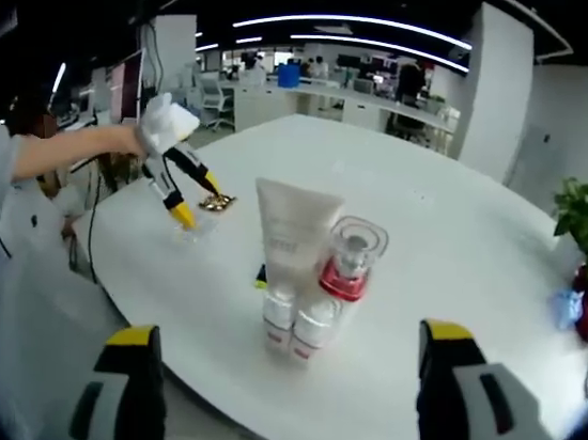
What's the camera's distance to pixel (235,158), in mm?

Around 633 millimetres

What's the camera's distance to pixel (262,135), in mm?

Around 827 millimetres

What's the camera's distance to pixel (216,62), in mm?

Around 4258 millimetres

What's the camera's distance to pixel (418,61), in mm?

Around 3260 millimetres

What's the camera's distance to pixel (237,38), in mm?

Around 3974 millimetres

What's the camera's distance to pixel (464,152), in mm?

Around 1943 millimetres

